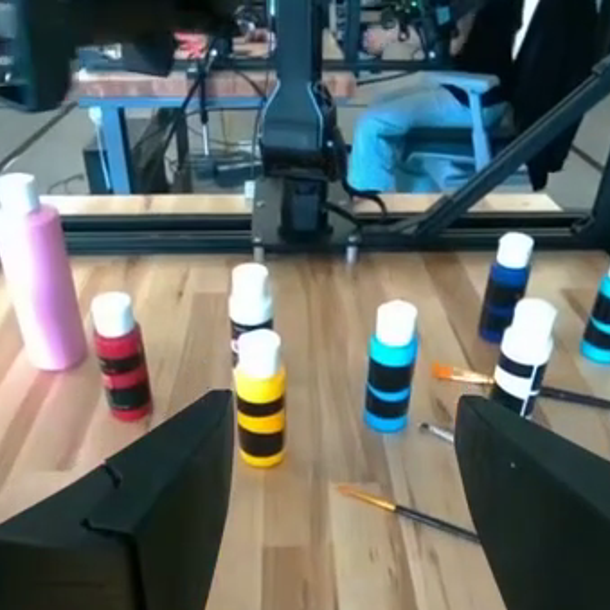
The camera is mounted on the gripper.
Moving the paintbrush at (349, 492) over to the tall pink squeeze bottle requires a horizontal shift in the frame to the left.
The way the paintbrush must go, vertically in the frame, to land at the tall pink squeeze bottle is up.
